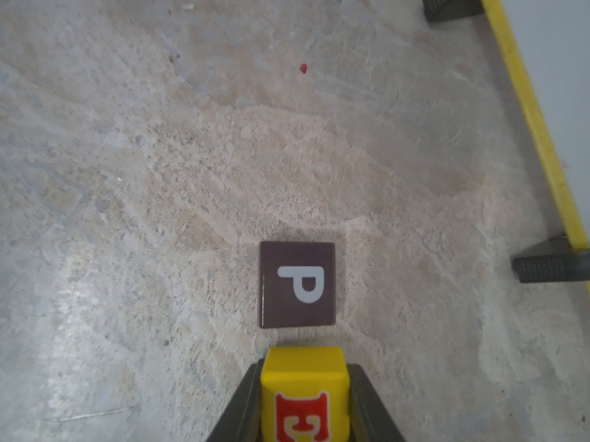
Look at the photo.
Move the jaws to point at the yellow cube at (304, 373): how far each way? Give it in cm.
0.0 cm left / 1.6 cm up.
Q: lateral offset of the block at (297, 266) from the end effector's fingertips. Give it in cm.
0.4 cm left.
Quick check: fingertips to the block at (297, 266), along the approach axis, how far? Give it in cm.
2.1 cm.
Q: Based on the wrist camera image, which vertical direction must the end effector shift to point directly at the block at (297, 266)?
Up.
Let me know the depth of the yellow cube. Give it in cm.
7.9 cm.
